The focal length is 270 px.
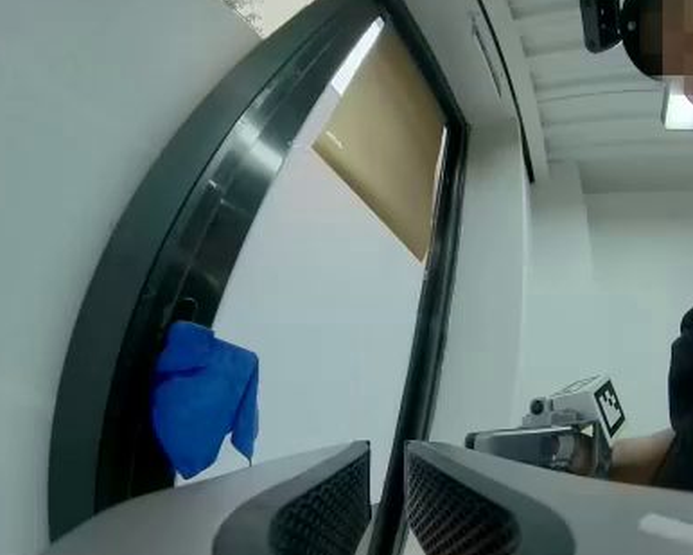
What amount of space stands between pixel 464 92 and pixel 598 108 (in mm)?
773

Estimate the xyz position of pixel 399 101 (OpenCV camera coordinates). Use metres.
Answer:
(0.177, -0.654, 0.921)

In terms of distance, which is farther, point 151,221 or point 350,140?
point 350,140

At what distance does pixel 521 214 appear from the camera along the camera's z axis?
1022 mm

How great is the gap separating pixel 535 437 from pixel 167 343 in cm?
44.5

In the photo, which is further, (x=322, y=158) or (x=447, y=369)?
(x=447, y=369)

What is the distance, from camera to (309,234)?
0.606m

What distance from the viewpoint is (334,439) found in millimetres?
612

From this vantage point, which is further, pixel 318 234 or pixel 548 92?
pixel 548 92

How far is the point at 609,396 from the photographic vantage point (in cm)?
19.4

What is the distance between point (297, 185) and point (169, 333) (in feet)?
1.266

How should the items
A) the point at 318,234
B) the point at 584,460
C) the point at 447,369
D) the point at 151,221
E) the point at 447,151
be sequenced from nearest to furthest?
the point at 584,460 < the point at 151,221 < the point at 318,234 < the point at 447,369 < the point at 447,151

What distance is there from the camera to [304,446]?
1.782ft

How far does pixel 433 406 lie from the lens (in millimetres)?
875

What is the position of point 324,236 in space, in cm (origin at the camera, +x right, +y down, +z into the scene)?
(-5.3, -9.7, 63.8)

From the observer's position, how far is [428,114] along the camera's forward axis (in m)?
1.096

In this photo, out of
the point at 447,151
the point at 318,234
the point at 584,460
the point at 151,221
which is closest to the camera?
the point at 584,460

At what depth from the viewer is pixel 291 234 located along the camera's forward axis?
57.0 centimetres

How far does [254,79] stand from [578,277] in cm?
159.8

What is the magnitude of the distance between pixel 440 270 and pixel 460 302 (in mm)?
152

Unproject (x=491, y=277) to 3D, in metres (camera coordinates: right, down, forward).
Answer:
(0.566, -0.012, 0.980)

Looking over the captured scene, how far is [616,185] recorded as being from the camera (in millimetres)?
1249

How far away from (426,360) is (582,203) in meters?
1.404
